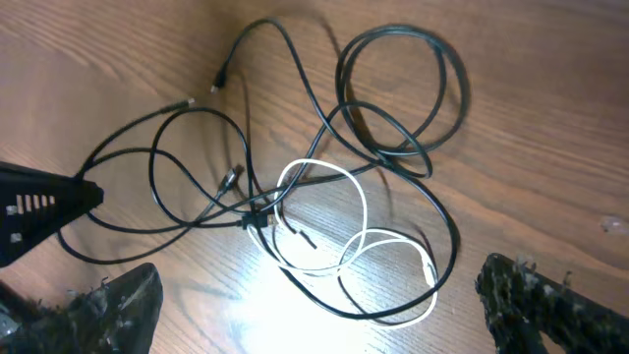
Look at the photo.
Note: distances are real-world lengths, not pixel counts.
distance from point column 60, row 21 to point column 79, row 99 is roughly 4.9 inches
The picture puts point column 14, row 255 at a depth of 8.8 inches.
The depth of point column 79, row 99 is 17.7 inches.
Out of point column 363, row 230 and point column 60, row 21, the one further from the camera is point column 60, row 21.
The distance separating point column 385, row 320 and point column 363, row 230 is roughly 3.6 inches.
